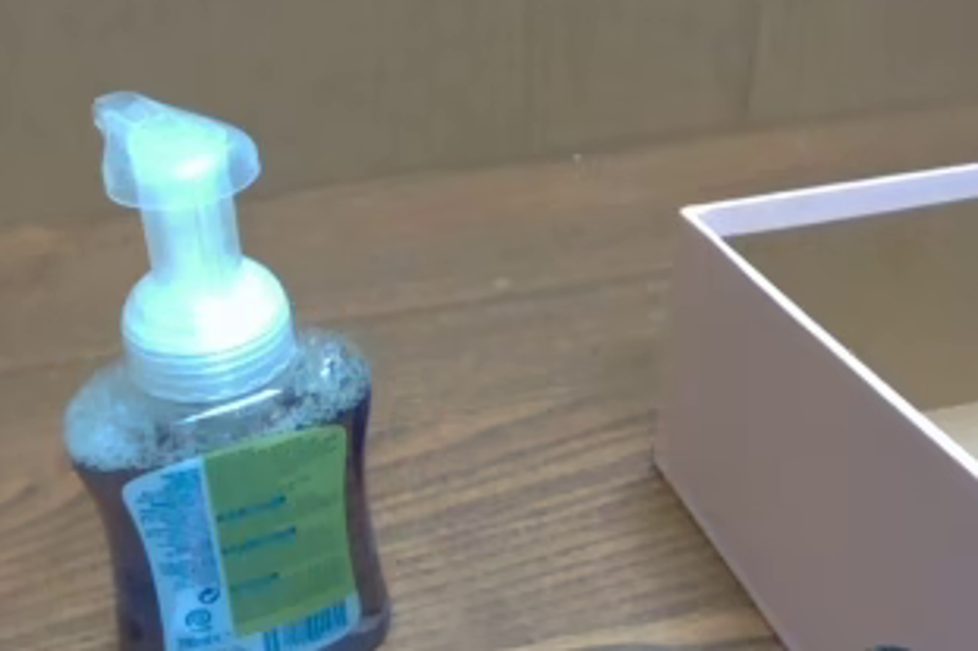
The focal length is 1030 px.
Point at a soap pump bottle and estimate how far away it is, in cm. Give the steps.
Location: (215, 426)
Opposite edges: (66, 411), (370, 386)
Apparent span = √((370 − 66)² + (411 − 386)²) = 305 px
Physical span ≈ 7.9 cm
Distance from the camera = focal length × physical span ÷ apparent span = 1030 × 7.9 ÷ 305 = 26.7 cm
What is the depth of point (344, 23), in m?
0.582
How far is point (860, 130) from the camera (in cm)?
64.1
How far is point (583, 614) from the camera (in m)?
0.320
